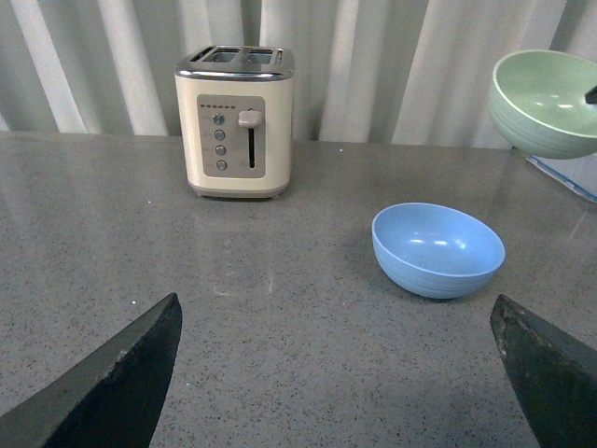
### Pick the farther one: the spot at (336, 286) or the spot at (256, 43).
The spot at (256, 43)

### Given the spot at (560, 107) and the spot at (21, 208), return the one farther from the camera.
The spot at (21, 208)

### Is distance camera to the spot at (425, 133) smaller than 600 millimeters? (Y/N)
N

### From where this photo was taken, how far away is the spot at (303, 60)? I need it in mm.
711 millimeters

### How far does the camera sit from the spot at (16, 340)? I need it in mm.
321 millimeters

### How far apart are the spot at (425, 133) and the spot at (21, 208) in real space, point to point? I need it in mm.
719 millimeters

### What's the straight distance from the spot at (560, 107) over to the spot at (16, 340)? I need it in mm.
569 millimeters

